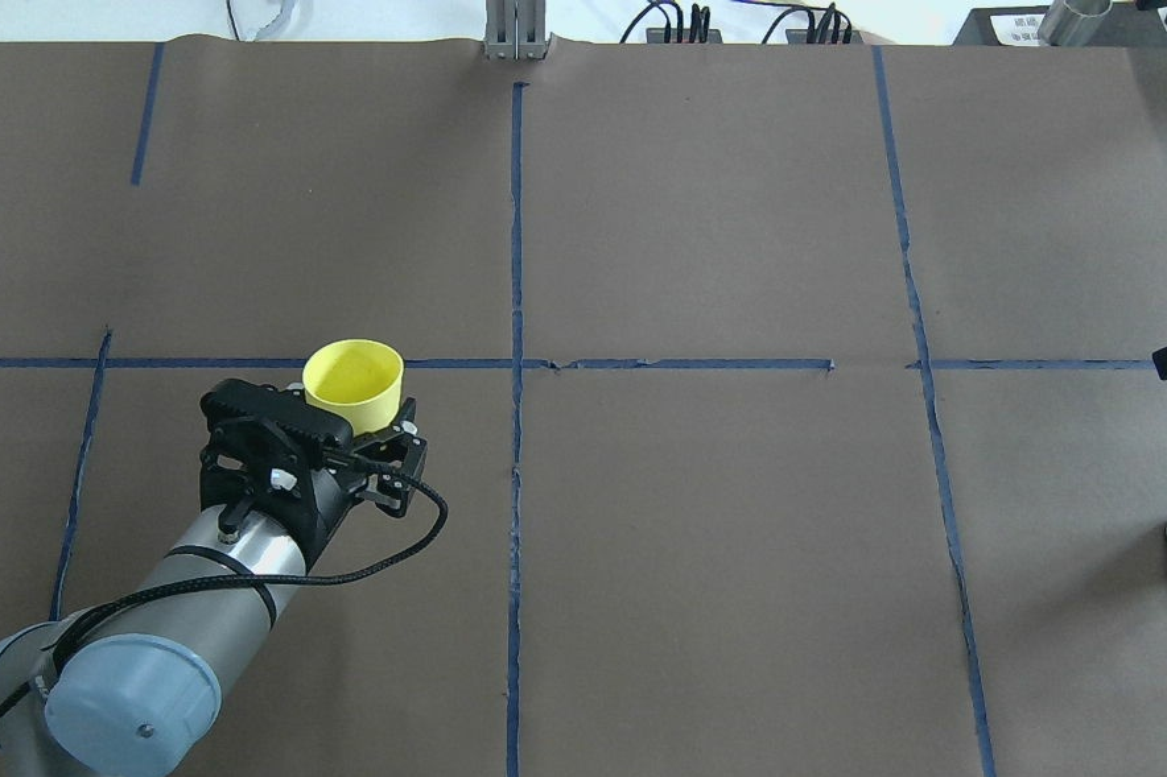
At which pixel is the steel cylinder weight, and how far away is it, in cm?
(1066, 23), 107.7 cm
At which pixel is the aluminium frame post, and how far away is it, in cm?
(515, 29), 99.2 cm
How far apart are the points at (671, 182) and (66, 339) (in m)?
0.631
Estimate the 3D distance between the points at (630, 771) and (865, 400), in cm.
41.7
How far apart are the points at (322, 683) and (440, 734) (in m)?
0.110
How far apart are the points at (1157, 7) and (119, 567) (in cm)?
131.8
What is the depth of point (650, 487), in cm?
85.3
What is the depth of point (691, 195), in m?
0.970
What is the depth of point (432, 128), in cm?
99.3
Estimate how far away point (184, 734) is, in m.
0.470
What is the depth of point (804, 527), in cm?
84.5
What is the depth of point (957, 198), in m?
0.971
